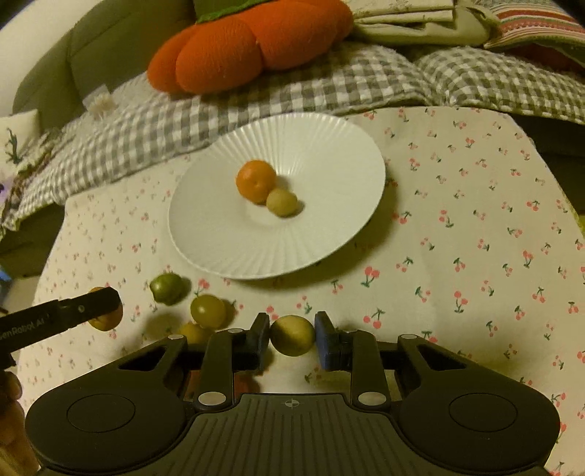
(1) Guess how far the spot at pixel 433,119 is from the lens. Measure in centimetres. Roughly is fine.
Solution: 28
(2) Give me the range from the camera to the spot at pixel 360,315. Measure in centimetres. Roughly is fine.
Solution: 20
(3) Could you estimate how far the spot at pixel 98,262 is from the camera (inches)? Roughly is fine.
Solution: 12
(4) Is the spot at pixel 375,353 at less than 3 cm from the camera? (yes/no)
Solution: no
